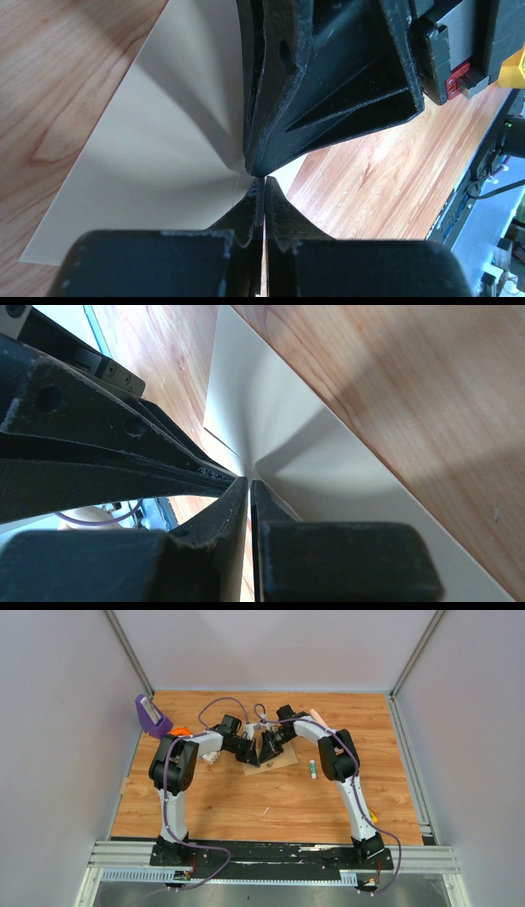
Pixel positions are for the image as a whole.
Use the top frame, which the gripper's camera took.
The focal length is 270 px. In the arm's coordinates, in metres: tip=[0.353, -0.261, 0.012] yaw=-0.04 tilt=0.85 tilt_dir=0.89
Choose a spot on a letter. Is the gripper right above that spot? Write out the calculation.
Letter: pixel (155, 143)
Going straight down, the gripper lands at: (259, 179)
Gap right in the image ≈ -0.056 m
Gap up in the image ≈ 0.028 m
Image right, in the arm's axes = (cos(yaw), sin(yaw)) = (cos(-0.04), sin(-0.04)) = (0.999, -0.040)
Image up, in the arm's axes = (-sin(yaw), cos(yaw)) = (0.040, 0.999)
Move = gap right × image right + gap up × image up = -0.056 × (0.999, -0.040) + 0.028 × (0.040, 0.999) = (-0.055, 0.030) m
Target = tip + move = (0.353, -0.261) + (-0.055, 0.030) = (0.298, -0.231) m
Length of the move = √((-0.055)² + 0.030²) = 0.063 m
Lined up (within 0.02 m)? 0.063 ≥ 0.02, so no
